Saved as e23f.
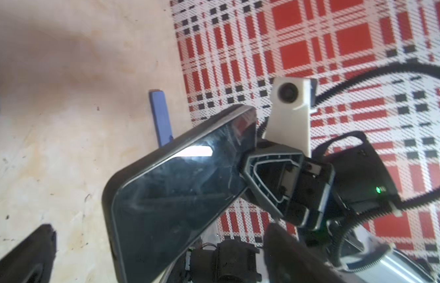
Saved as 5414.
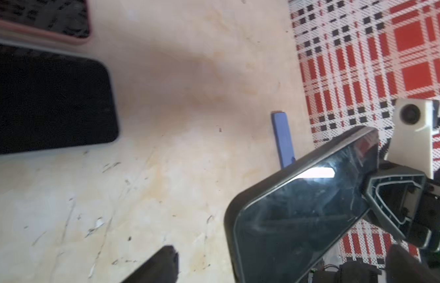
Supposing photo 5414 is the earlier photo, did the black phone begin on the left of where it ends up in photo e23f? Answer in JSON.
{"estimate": "no"}
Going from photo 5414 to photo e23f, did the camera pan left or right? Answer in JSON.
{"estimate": "right"}
